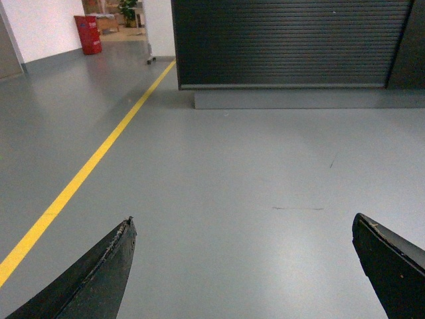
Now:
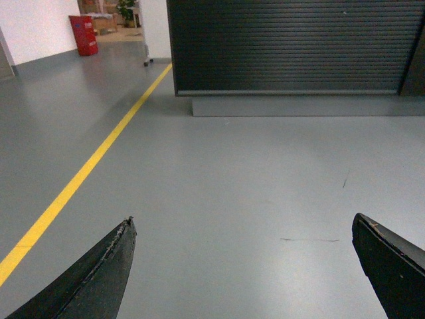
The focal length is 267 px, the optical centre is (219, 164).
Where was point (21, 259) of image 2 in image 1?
[49, 225]
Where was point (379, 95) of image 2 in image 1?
[368, 88]
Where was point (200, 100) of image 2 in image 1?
[202, 94]
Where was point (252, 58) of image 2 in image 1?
[249, 54]
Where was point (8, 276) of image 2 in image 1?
[40, 237]
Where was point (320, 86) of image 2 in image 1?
[313, 80]
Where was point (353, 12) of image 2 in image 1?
[342, 11]
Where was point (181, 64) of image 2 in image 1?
[185, 60]
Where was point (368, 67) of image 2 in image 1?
[357, 62]
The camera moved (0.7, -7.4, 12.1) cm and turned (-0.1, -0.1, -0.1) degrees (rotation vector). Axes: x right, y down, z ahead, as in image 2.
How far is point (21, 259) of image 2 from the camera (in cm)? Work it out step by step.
In image 1: (49, 225)
Lens distortion: small
Corrected for the turn = (49, 225) rotated by (0.1, 0.1, 0.1) degrees = (50, 224)
Parallax in y = 224 - 259 = -35 px
Pixels from centre = 224 - 164 = 60 px
Depth = (focal length × move down - pixels from centre × move ahead) / parallax = (267 × (-7.4) - 60 × 12.1) / (-35) = (-1975.8 - 726) / (-35) = -2701.8 / (-35) = 77.2 cm
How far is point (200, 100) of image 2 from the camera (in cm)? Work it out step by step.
In image 1: (202, 94)
Lens distortion: small
Corrected for the turn = (202, 94) rotated by (0.1, 0.1, 0.1) degrees = (203, 93)
Parallax in y = 93 - 100 = -7 px, too small to triangulate
Estimated depth ≈ 162.8 cm
